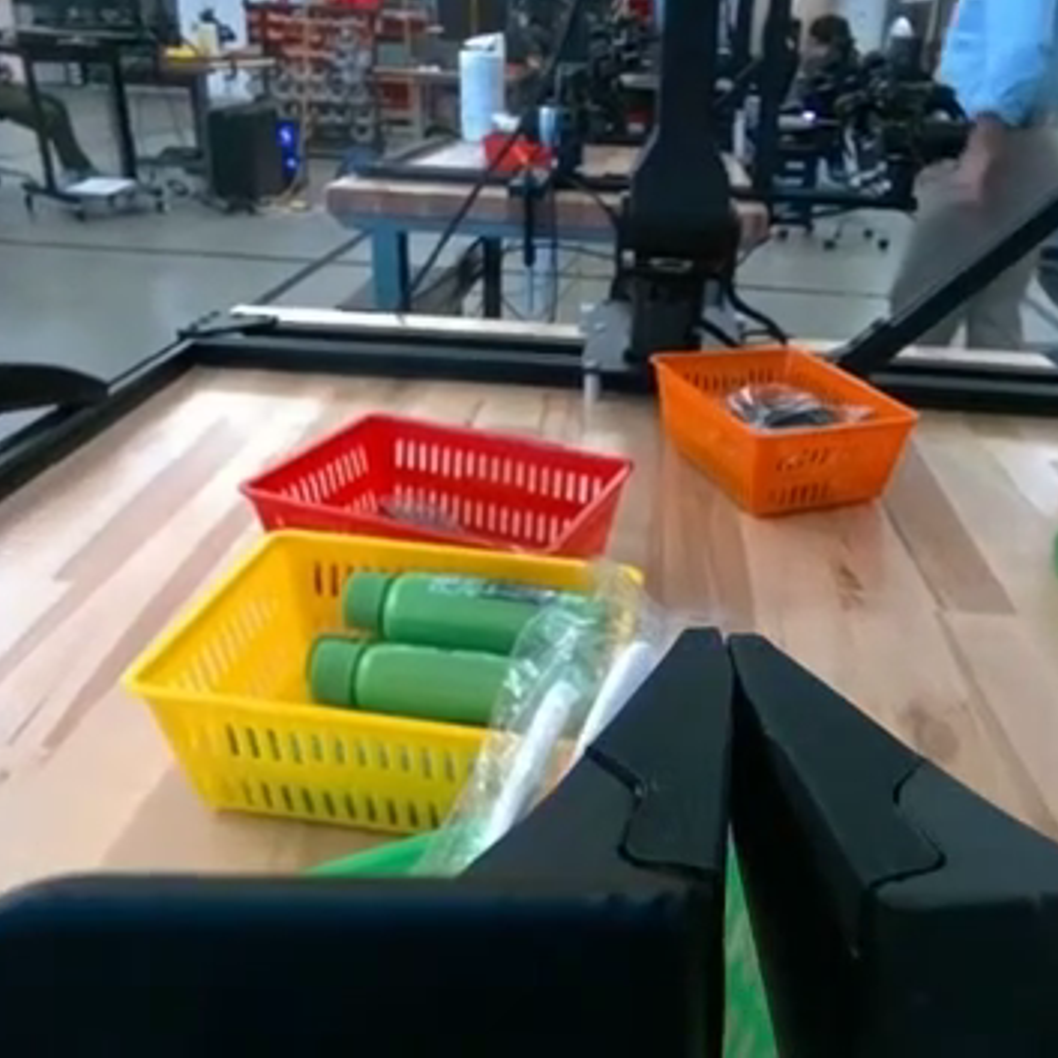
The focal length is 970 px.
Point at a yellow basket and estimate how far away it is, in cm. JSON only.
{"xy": [280, 756], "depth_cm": 36.2}
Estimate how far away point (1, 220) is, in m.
3.975
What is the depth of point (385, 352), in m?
0.916
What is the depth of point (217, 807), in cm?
38.1
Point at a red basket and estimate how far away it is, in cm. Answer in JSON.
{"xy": [499, 490], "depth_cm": 58.7}
